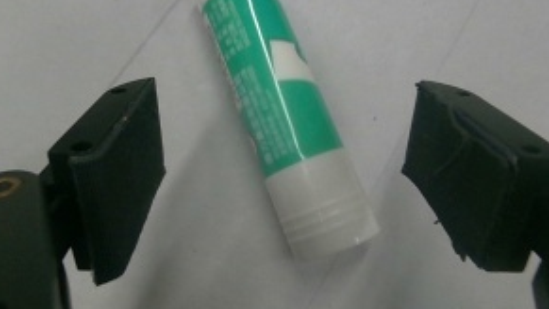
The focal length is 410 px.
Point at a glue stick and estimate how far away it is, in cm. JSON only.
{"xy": [282, 98], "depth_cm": 11.1}
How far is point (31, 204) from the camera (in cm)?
7.0
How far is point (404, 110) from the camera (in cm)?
14.0
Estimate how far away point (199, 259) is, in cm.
12.6
